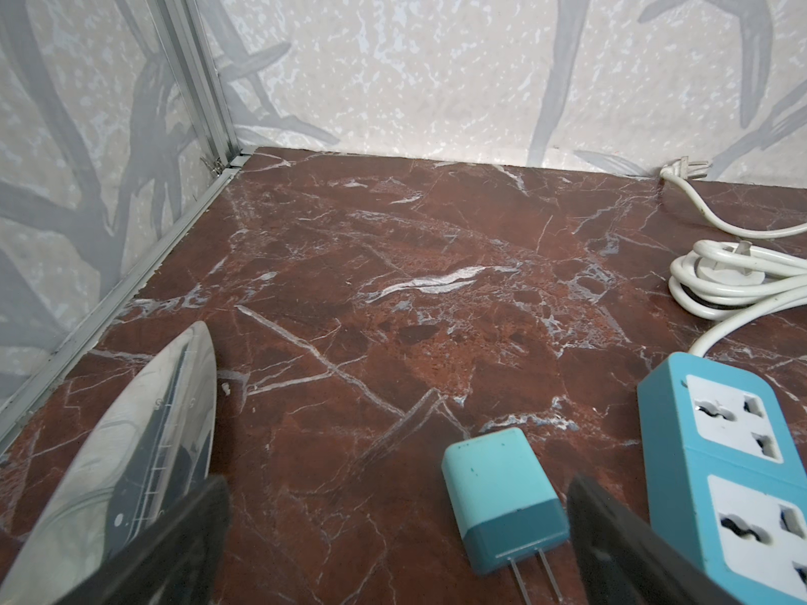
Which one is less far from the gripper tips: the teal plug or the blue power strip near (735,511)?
teal plug
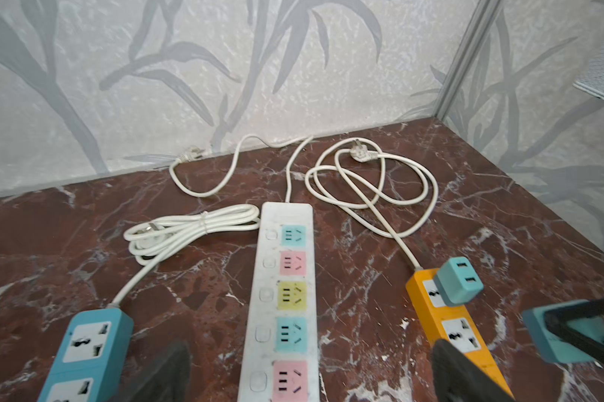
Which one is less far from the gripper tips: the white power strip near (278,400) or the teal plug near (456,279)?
white power strip
